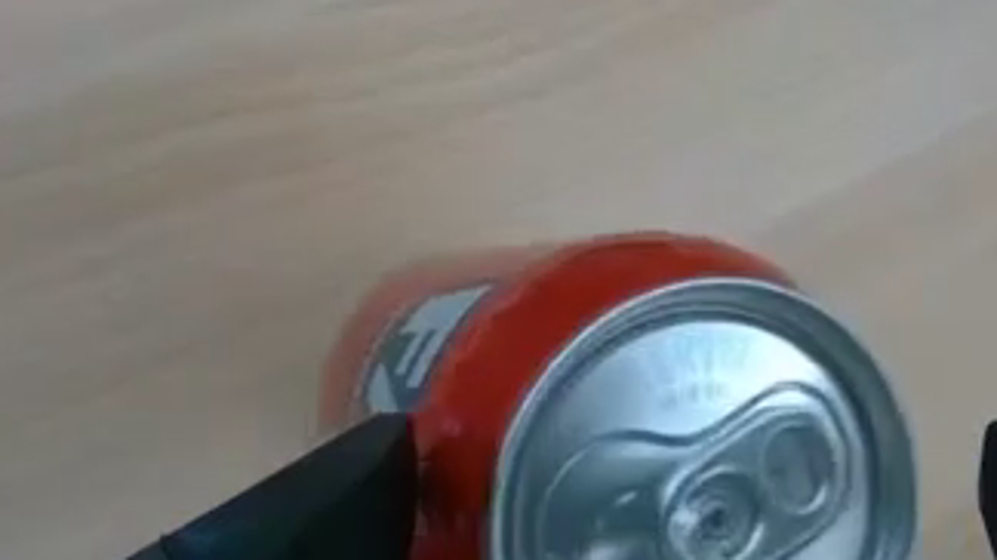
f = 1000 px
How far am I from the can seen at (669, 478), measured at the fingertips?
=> Roughly 5 millimetres.
